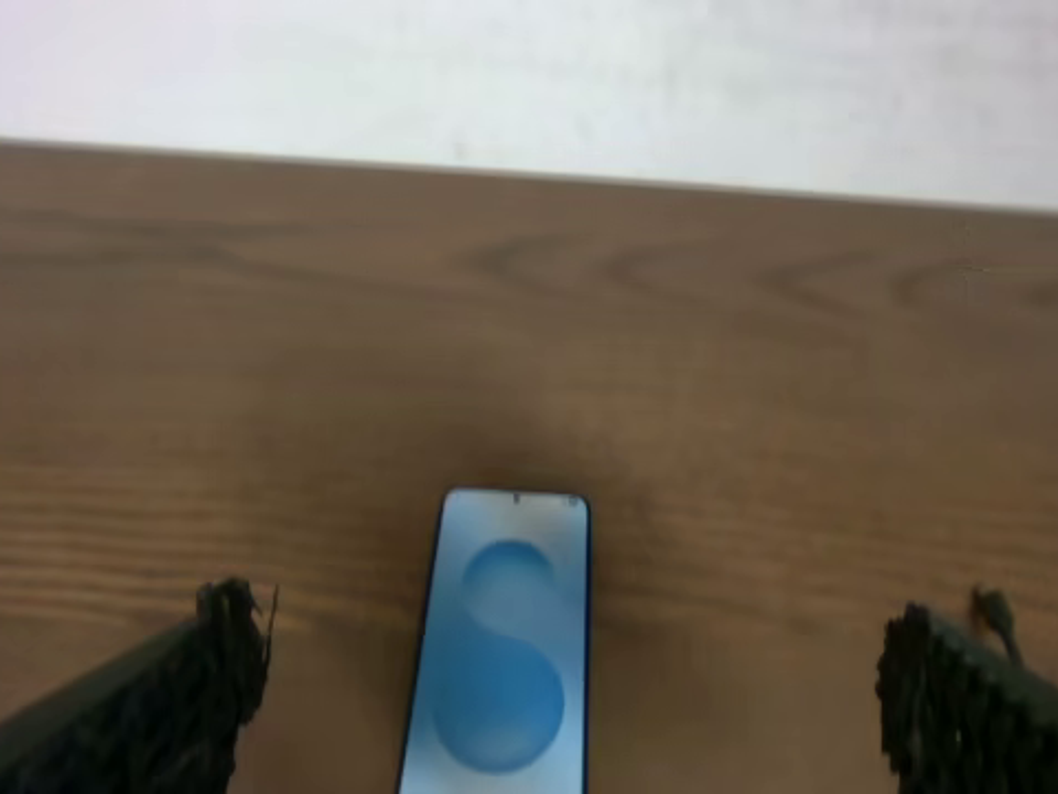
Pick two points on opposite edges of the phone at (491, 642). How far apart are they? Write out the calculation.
Physical size ≈ 7.3 cm
Edges: (422, 641), (587, 644)
Apparent size = √((587 - 422)² + (644 - 641)²) = 165 px
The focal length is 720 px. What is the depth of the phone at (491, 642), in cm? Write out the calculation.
Depth = focal length × physical size / apparent size = 720 × 7.3 / 165 = 31.9 cm
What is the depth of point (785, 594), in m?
0.35
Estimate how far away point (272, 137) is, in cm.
51.1
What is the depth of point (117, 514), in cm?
34.3
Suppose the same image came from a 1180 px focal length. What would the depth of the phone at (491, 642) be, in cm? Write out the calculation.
Depth = focal length × physical size / apparent size = 1180 × 7.3 / 165 = 52.2 cm
